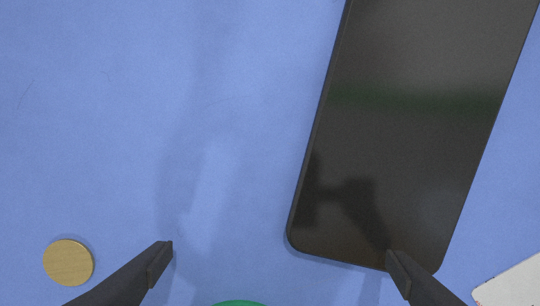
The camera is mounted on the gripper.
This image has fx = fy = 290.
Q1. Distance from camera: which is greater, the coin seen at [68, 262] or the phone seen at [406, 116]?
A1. The coin.

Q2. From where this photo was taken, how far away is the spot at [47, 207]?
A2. 14.8 cm.

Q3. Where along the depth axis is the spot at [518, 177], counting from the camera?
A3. 14.1 cm.

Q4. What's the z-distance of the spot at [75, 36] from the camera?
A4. 13.3 cm.

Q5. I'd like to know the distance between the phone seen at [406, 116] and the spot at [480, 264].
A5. 8.9 cm.

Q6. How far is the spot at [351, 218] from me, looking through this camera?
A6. 13.8 cm.

